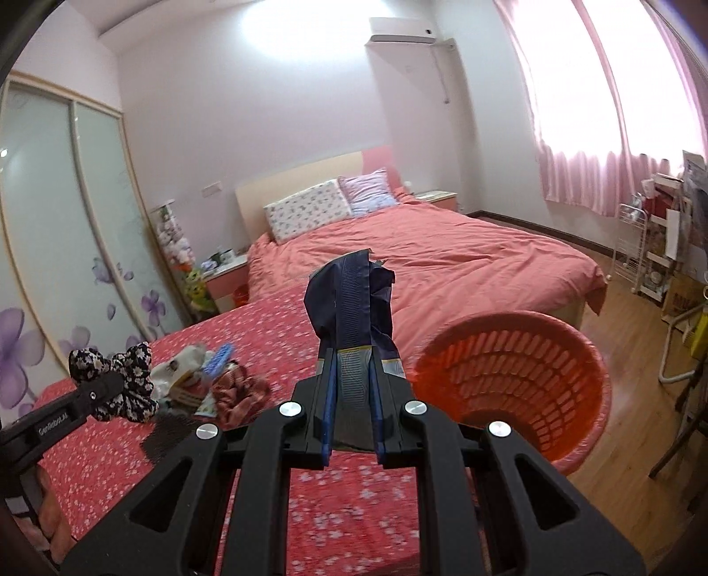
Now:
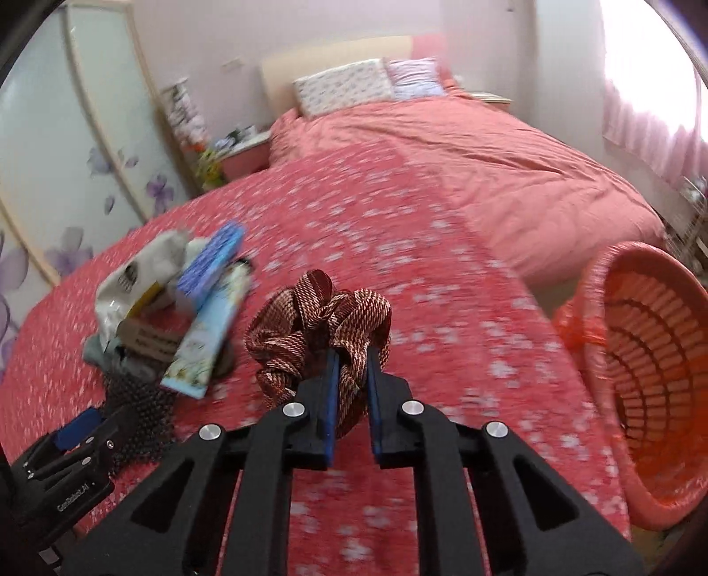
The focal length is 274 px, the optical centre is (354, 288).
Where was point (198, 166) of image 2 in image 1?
[186, 285]
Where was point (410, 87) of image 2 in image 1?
[365, 202]
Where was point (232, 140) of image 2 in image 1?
[215, 263]
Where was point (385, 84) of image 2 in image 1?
[342, 203]
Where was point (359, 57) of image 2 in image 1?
[318, 179]
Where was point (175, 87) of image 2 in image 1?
[164, 207]
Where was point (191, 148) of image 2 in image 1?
[179, 267]
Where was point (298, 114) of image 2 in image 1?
[270, 239]
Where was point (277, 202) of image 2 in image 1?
[251, 329]
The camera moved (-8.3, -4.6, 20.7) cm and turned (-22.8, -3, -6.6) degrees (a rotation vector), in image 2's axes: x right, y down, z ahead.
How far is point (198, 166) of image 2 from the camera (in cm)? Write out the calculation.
Same point in image 1: (186, 285)
Lens distortion: too large to triangulate
Depth ≈ 176.1 cm
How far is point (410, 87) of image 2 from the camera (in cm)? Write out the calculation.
Same point in image 1: (365, 202)
Lens distortion: too large to triangulate
Depth ≈ 159.1 cm
